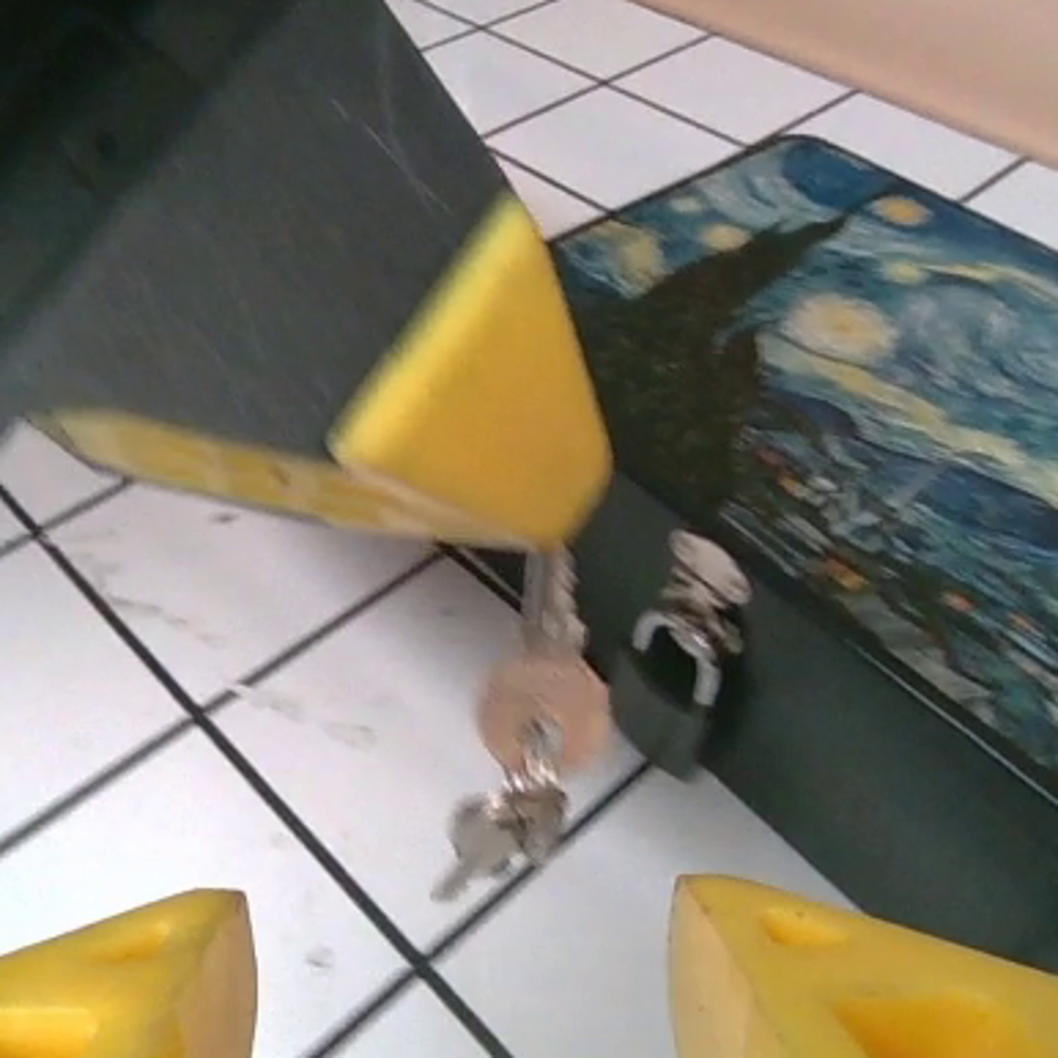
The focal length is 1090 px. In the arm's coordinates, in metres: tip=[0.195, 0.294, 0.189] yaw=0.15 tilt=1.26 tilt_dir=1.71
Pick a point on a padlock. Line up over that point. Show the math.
Padlock: at (667, 678)
Where the gripper would land: below the image
Gap right in the image ~ 0.060 m
Gap up in the image ~ 0.135 m
Image right, in the arm's axes = (cos(yaw), sin(yaw)) = (cos(0.15), sin(0.15)) = (0.989, 0.149)
Image up, in the arm's axes = (-sin(yaw), cos(yaw)) = (-0.149, 0.989)
Move = gap right * image right + gap up * image up = 0.060 * (0.989, 0.149) + 0.135 * (-0.149, 0.989) = (0.039, 0.142) m
New position = tip + move = (0.195, 0.294) + (0.039, 0.142) = (0.234, 0.436) m
Distance to move = sqrt(0.039**2 + 0.142**2) = 0.147 m
Lined up already (within 0.02 m)? 0.147 >= 0.02, so no
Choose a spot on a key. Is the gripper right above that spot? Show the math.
Key: at (535, 692)
Where the gripper would land: below the image
Gap right in the image ~ 0.010 m
Gap up in the image ~ 0.038 m
Image right, in the arm's axes = (cos(yaw), sin(yaw)) = (cos(0.15), sin(0.15)) = (0.989, 0.149)
Image up, in the arm's axes = (-sin(yaw), cos(yaw)) = (-0.149, 0.989)
Move = gap right * image right + gap up * image up = 0.010 * (0.989, 0.149) + 0.038 * (-0.149, 0.989) = (0.004, 0.039) m
New position = tip + move = (0.195, 0.294) + (0.004, 0.039) = (0.199, 0.333) m
Distance to move = sqrt(0.004**2 + 0.039**2) = 0.039 m
Lined up (within 0.02 m)? 0.039 >= 0.02, so no
